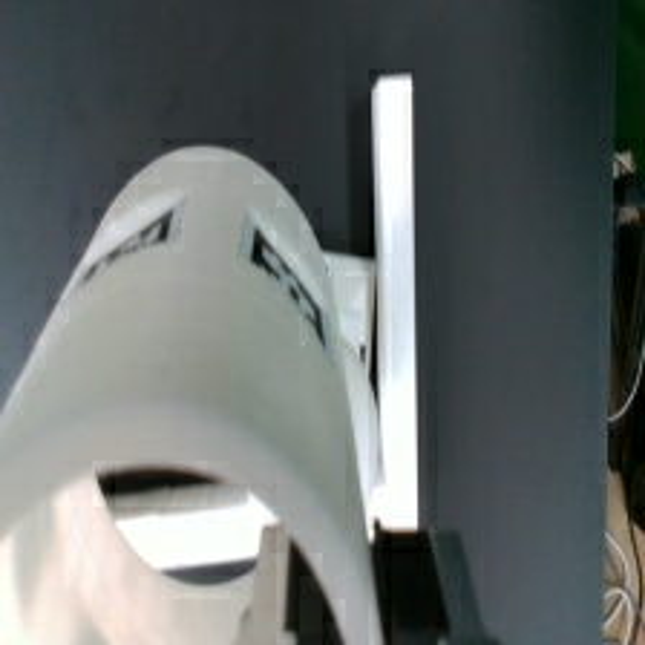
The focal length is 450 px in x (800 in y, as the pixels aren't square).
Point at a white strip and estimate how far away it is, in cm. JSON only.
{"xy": [398, 505], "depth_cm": 30.3}
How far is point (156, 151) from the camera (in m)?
0.308
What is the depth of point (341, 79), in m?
0.310
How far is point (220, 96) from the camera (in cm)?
30.7
